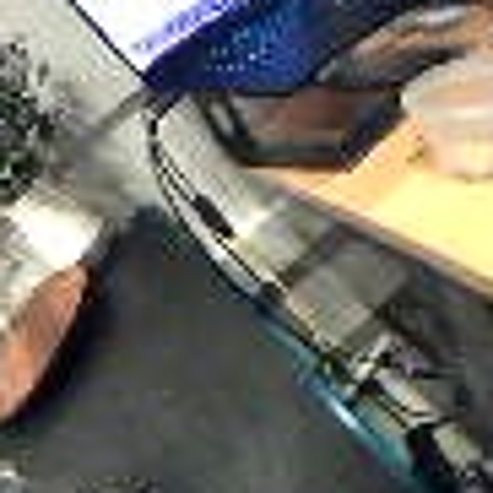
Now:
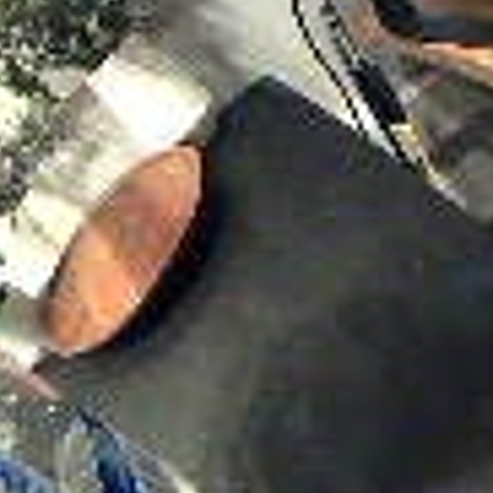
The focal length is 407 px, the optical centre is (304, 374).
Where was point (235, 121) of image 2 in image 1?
[124, 245]
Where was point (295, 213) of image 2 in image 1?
[143, 315]
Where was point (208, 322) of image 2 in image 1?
[81, 398]
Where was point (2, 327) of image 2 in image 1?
out of view
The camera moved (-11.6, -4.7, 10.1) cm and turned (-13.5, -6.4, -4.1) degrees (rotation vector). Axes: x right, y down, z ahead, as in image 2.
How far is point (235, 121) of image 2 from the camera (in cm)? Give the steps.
Match in image 1: (124, 245)
Lens distortion: too large to triangulate
Estimated depth ≈ 45.7 cm
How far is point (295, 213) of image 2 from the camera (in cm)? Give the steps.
Match in image 1: (143, 315)
Lens distortion: too large to triangulate
Estimated depth ≈ 32.6 cm
